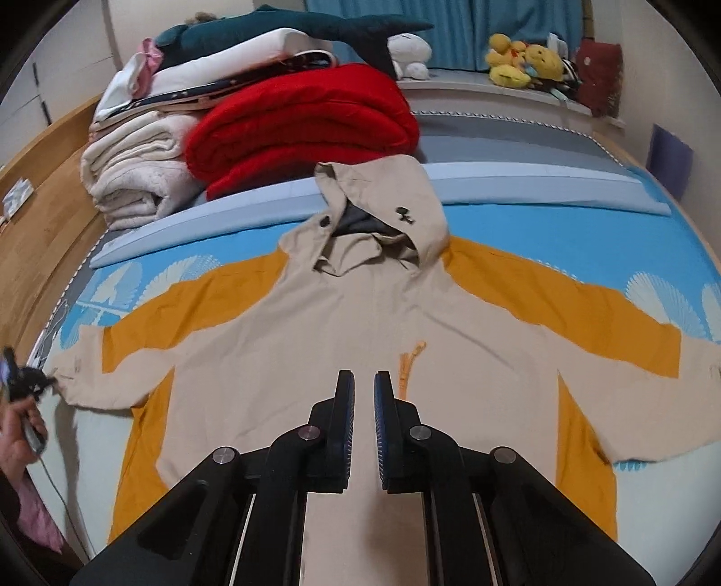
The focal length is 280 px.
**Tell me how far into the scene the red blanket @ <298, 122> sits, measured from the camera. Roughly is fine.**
The red blanket @ <298, 122> sits about 19 inches away.

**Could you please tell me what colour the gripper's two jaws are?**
Black

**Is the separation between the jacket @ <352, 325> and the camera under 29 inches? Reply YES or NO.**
YES.

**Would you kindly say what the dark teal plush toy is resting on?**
The dark teal plush toy is lying on top of the pile of folded bedding.

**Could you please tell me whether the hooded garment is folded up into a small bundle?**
No, the hooded garment is spread out flat with its sleeves extended.

